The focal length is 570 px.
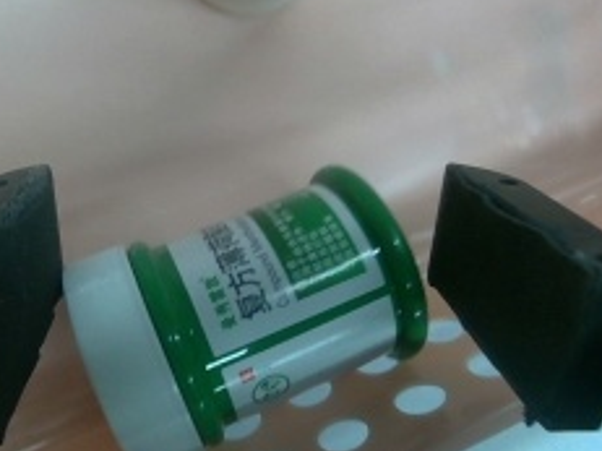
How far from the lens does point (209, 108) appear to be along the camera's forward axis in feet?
0.390

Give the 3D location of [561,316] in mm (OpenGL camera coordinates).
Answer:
(32, -11, -75)

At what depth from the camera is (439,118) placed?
5.38 inches

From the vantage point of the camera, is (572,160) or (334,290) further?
(572,160)

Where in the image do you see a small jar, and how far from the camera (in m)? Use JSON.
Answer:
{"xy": [254, 306], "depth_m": 0.090}

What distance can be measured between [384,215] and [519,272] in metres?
0.025

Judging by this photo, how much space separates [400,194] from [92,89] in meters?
0.073

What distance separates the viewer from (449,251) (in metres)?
0.099

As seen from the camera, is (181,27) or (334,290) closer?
(334,290)

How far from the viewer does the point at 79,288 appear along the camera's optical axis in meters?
0.083

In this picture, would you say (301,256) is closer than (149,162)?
Yes

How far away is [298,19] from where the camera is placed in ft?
0.400

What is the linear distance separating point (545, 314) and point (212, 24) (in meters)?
0.082

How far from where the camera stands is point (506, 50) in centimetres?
13.9

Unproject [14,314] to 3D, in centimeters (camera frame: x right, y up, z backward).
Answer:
(-4.0, -1.2, -7.3)

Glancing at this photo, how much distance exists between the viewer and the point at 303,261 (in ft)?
0.308

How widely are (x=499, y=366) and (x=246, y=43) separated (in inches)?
3.08

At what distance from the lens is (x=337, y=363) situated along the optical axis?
0.097 metres
